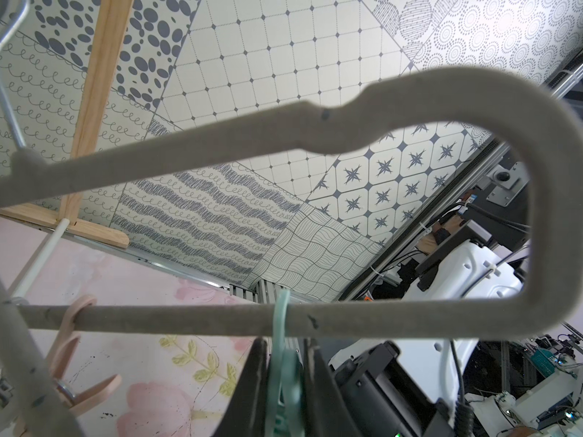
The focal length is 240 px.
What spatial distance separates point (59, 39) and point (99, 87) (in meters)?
0.13

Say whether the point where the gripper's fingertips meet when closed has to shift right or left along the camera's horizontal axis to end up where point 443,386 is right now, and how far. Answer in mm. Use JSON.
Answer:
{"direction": "right", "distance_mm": 126}

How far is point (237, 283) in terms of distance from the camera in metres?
0.70

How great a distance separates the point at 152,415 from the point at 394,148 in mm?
639

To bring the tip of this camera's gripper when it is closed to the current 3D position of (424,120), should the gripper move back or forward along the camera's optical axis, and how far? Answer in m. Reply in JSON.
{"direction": "back", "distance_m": 0.039}

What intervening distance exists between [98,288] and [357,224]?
1.916 feet

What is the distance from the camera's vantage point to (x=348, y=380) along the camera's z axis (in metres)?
0.19

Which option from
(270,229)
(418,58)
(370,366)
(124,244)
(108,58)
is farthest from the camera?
(270,229)

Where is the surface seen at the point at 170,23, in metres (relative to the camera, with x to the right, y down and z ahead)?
(-0.190, -0.287, 0.371)

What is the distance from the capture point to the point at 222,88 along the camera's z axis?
16.99 inches

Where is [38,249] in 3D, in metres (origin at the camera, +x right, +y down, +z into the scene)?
(-0.423, 0.049, 0.397)

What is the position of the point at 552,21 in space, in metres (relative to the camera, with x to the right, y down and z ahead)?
(0.517, -0.366, 0.492)

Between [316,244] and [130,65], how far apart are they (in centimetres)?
53.9

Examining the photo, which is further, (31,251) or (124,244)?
(124,244)

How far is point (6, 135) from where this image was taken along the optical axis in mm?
406

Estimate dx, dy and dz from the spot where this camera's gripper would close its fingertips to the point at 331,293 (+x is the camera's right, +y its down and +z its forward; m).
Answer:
(0.132, 0.182, 0.720)

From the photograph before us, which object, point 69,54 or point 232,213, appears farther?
point 232,213

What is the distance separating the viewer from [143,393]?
35.3 cm

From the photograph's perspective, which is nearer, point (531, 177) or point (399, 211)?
point (531, 177)

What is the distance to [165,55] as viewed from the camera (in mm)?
390

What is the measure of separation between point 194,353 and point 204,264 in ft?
0.78

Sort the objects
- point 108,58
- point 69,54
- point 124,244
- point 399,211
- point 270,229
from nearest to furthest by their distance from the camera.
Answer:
point 108,58, point 69,54, point 124,244, point 270,229, point 399,211

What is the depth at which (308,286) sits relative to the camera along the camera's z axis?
77.3 centimetres

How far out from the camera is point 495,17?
1.526ft

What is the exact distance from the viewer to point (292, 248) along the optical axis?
2.215ft

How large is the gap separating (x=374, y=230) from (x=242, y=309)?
25.98 inches

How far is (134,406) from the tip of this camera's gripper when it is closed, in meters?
0.38
